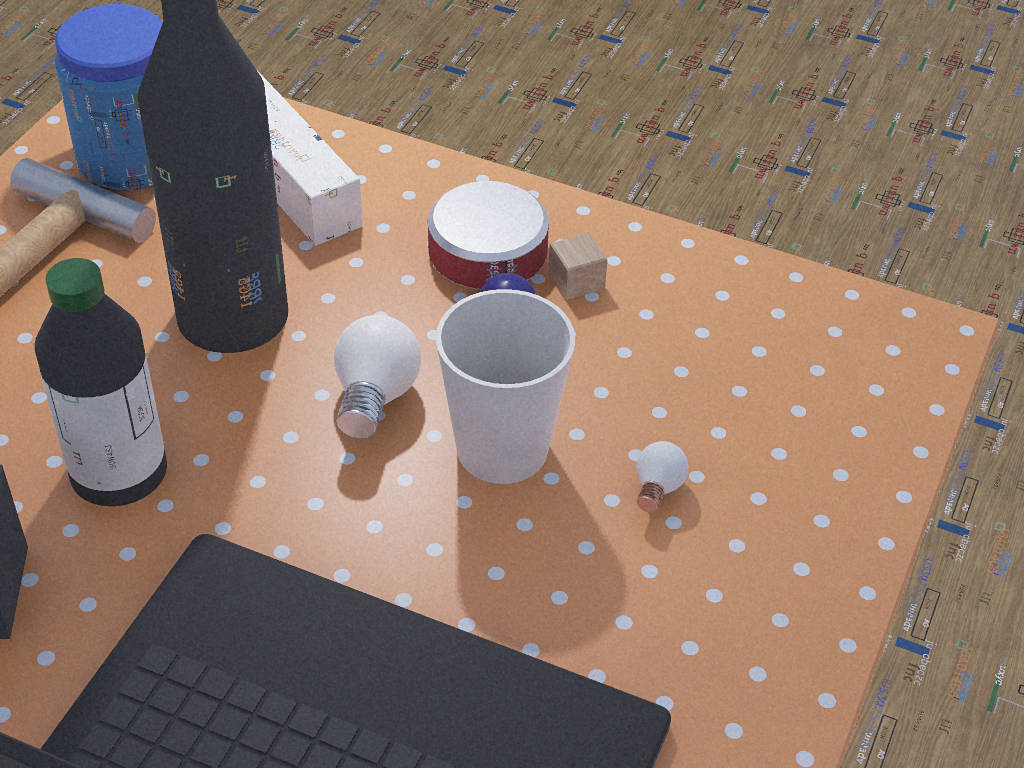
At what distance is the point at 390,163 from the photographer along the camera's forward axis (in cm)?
123.3

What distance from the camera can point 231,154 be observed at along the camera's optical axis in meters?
0.98

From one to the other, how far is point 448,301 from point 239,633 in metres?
0.31

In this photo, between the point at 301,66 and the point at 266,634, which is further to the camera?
the point at 301,66

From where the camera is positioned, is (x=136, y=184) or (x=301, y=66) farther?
(x=301, y=66)

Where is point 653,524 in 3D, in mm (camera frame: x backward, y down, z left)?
(-1000, 86, -87)

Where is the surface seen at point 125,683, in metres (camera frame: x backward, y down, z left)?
(-0.898, 0.165, 0.213)

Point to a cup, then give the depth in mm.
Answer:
(504, 353), 1022 mm

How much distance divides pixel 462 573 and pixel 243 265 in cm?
24.6

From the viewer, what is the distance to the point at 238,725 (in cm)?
88.1

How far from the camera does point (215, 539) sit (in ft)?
3.18

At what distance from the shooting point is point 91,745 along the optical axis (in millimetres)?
871

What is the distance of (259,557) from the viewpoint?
96.0 centimetres

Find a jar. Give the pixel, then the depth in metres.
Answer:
(107, 91), 1.132 metres

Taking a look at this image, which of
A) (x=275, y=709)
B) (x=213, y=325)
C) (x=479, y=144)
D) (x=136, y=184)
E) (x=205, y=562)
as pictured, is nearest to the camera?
(x=275, y=709)

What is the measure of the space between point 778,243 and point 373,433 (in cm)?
126.4

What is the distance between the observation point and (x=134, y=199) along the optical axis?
119.7 centimetres

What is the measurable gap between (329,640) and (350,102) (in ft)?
5.11

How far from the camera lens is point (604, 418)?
1.06 m
